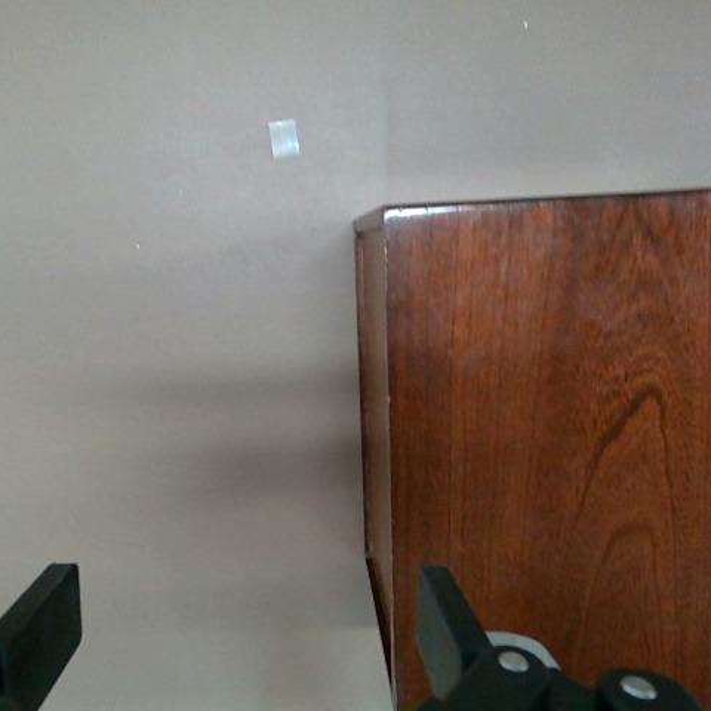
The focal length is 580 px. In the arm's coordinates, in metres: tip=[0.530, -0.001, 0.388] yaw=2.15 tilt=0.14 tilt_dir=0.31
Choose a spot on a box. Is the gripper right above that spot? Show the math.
Box: at (563, 445)
Going straight down, the gripper lands at: (289, 337)
Error right in the picture ≈ 0.171 m
Error up in the picture ≈ -0.032 m
Picture right, in the arm's axes = (cos(yaw), sin(yaw)) = (cos(2.15), sin(2.15)) = (-0.547, 0.837)
Picture up, in the arm's axes = (-sin(yaw), cos(yaw)) = (-0.837, -0.547)
Move = error right × picture right + error up × picture up = 0.171 × (-0.547, 0.837) + (-0.032) × (-0.837, -0.547) = (-0.067, 0.161) m
Target = tip + move = (0.530, -0.001) + (-0.067, 0.161) = (0.463, 0.160) m
Distance to move = √((-0.067)² + 0.161²) = 0.174 m
Lined up (within 0.02 m)? 0.174 ≥ 0.02, so no
